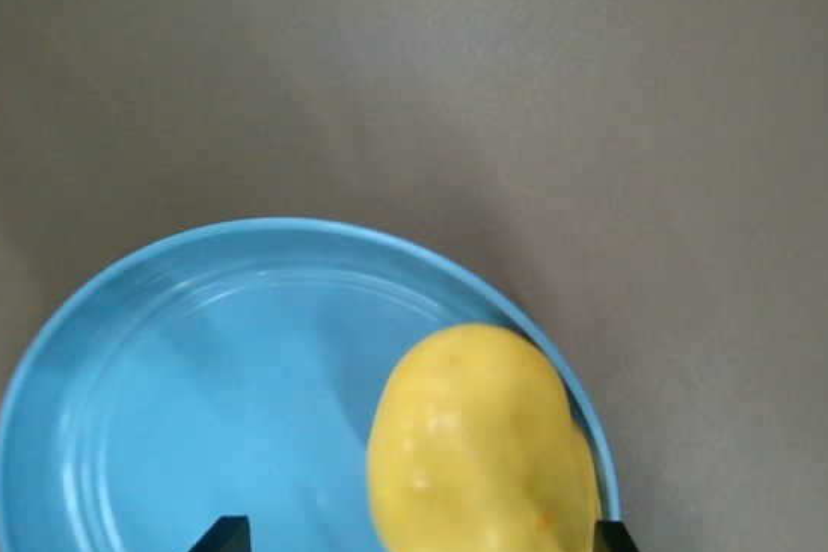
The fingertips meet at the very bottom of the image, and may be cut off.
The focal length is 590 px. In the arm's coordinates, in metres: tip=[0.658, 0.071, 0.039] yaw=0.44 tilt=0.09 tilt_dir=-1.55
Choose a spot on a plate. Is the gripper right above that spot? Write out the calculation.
Plate: at (205, 382)
Spot straight below the gripper: (426, 533)
Gap right in the picture: about -0.077 m
Gap up in the picture: about 0.034 m
Picture right, in the arm's axes = (cos(yaw), sin(yaw)) = (cos(0.44), sin(0.44)) = (0.905, 0.426)
Picture up, in the arm's axes = (-sin(yaw), cos(yaw)) = (-0.426, 0.905)
Move = gap right * picture right + gap up * picture up = -0.077 * (0.905, 0.426) + 0.034 * (-0.426, 0.905) = (-0.084, -0.002) m
Target = tip + move = (0.658, 0.071) + (-0.084, -0.002) = (0.574, 0.069) m
Length of the move = sqrt((-0.084)^2 + (-0.002)^2) = 0.084 m
Lined up (within 0.02 m)? 0.084 >= 0.02, so no
